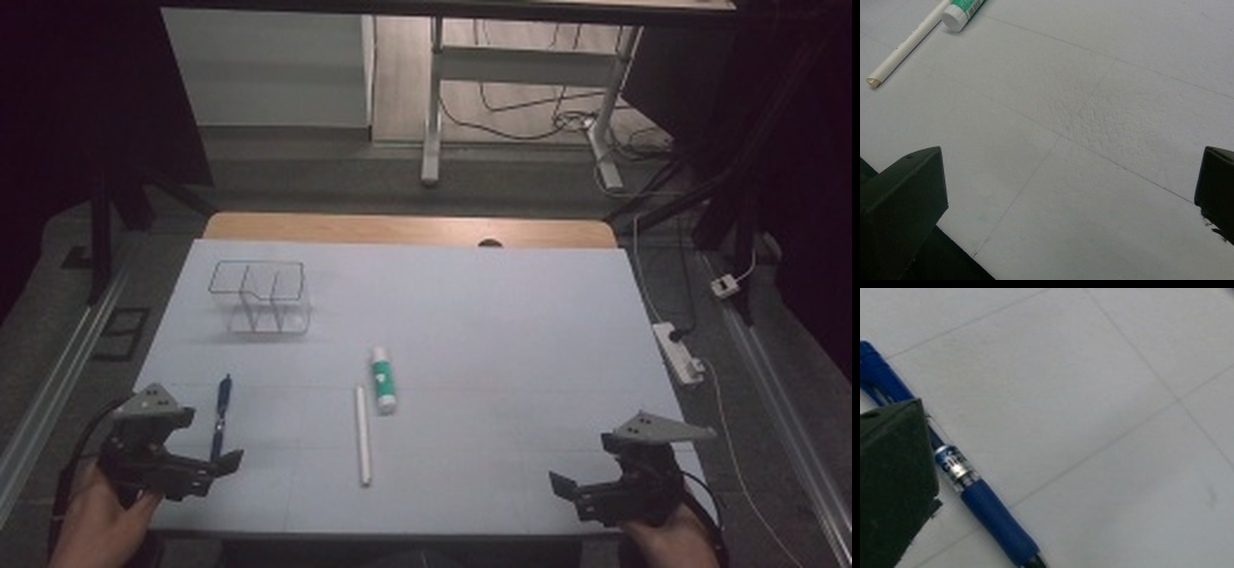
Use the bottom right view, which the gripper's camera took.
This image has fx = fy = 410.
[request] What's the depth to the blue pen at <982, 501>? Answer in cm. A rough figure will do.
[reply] 17 cm
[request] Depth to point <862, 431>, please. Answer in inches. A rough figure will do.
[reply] 3 in
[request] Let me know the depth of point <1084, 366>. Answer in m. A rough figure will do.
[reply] 0.21 m
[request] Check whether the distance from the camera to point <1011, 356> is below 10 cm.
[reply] No
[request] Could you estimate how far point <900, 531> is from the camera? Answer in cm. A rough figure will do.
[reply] 8 cm
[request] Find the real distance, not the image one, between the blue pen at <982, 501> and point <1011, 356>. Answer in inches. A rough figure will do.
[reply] 3 in
